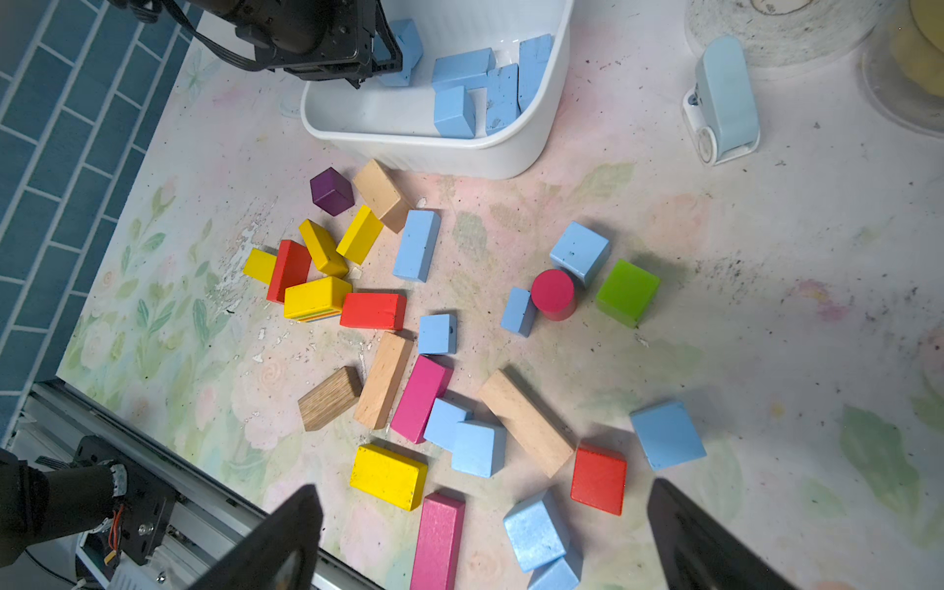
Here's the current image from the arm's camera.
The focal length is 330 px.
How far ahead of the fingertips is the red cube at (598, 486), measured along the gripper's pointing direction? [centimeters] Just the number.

7.2

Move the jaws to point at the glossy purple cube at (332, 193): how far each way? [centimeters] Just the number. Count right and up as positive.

(-15.0, 3.3)

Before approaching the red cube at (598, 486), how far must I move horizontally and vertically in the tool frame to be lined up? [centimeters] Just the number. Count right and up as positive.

(7.2, -9.2)

